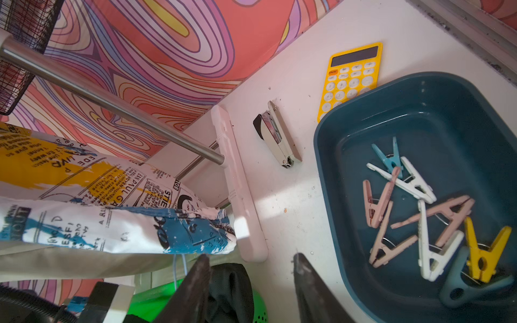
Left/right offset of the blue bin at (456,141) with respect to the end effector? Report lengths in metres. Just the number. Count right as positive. +0.250
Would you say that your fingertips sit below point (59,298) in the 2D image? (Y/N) N
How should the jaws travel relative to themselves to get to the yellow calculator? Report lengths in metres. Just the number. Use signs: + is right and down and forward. (+0.183, -0.078, +0.298)
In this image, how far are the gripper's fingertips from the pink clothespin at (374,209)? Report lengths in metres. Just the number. 0.221
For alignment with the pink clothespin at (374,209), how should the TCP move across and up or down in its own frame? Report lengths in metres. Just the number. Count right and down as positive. (+0.164, +0.073)
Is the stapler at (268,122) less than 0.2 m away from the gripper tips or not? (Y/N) N
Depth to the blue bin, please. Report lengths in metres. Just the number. 0.220
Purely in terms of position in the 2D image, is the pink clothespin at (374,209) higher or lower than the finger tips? higher
